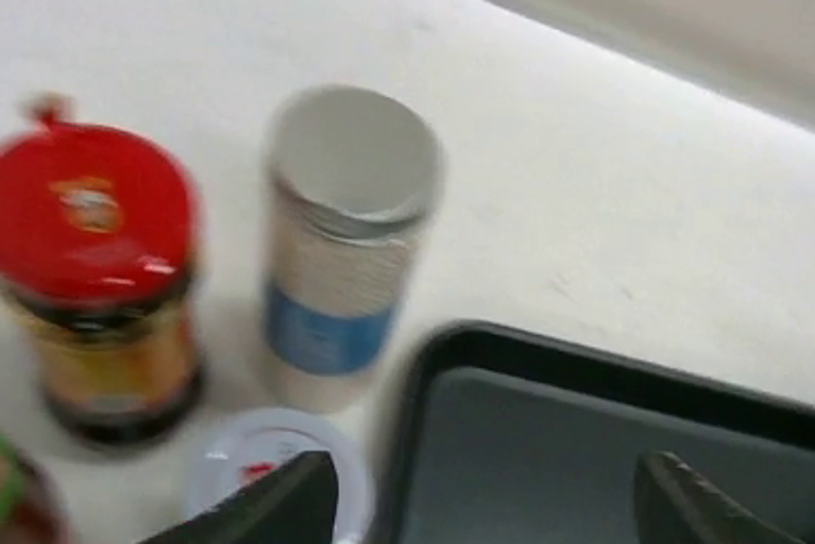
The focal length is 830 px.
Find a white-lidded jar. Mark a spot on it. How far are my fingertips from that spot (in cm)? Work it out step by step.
Where the fingertips would meet: at (483, 472), depth: about 14.9 cm
White-lidded jar: at (358, 161), depth: about 27.1 cm
Ahead = object depth - fingertip depth = 27.1 - 14.9 = 12.2 cm
Right of the fingertips: about -4.5 cm
Down from the fingertips: about -8.8 cm
Total distance = sqrt(ahead^2 + right^2 + down^2) = sqrt(12.2^2 + (-4.5)^2 + (-8.8)^2) = 15.7 cm
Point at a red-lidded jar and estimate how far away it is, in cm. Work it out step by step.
Pixel: (81, 208)
Edges: (11, 308), (195, 227)
Span in the image = sqrt((195 - 11)^2 + (308 - 227)^2) = 201 px
Physical span: about 5.9 cm
Depth = focal length * physical span / span in the image = 830 * 5.9 / 201 = 24.4 cm
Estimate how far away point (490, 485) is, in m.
0.397
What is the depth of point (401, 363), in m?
0.412
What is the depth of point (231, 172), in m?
0.433
